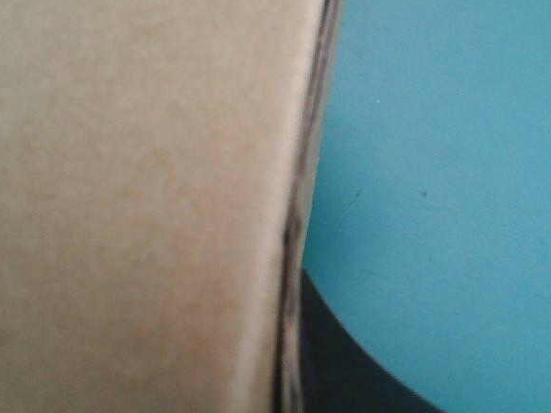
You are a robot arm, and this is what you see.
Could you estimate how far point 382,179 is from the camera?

26.9 centimeters

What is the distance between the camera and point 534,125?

26.1 centimeters

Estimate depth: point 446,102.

26.4 centimeters

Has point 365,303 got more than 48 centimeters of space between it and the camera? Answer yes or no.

No

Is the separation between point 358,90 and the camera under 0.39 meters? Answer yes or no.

Yes

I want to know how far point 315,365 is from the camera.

7.9 centimeters

